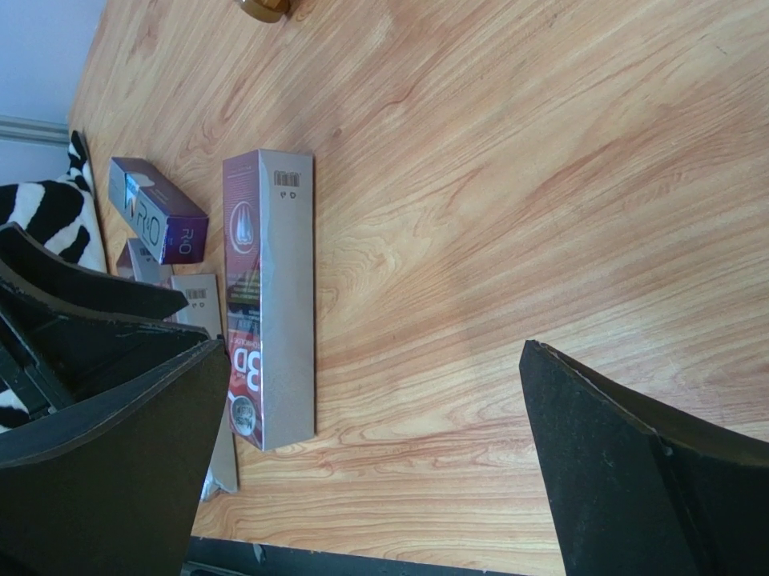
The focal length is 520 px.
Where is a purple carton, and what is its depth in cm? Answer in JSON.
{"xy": [166, 217], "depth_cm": 45.6}
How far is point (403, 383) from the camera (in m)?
0.29
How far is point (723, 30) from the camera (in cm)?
16.9
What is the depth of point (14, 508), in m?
0.06
